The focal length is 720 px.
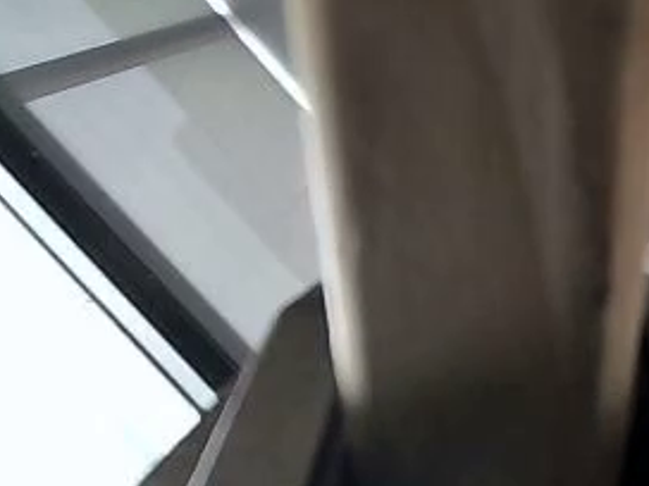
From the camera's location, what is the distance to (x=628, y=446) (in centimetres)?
6.1

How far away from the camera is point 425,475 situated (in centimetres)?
6.2

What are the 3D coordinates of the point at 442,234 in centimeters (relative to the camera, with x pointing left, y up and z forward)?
(-0.9, 0.1, 5.5)

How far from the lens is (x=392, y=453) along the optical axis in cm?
6.2

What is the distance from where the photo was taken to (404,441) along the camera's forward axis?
0.061m

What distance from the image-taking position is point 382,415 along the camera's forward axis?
0.061 metres

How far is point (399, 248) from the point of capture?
56mm

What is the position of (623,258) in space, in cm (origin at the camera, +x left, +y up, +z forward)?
(-2.3, -0.1, 5.3)

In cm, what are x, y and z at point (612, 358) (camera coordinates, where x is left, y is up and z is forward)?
(-2.3, -0.9, 5.5)

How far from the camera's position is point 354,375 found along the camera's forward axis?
6.0cm

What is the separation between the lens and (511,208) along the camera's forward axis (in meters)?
0.053

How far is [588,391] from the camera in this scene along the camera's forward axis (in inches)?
2.22
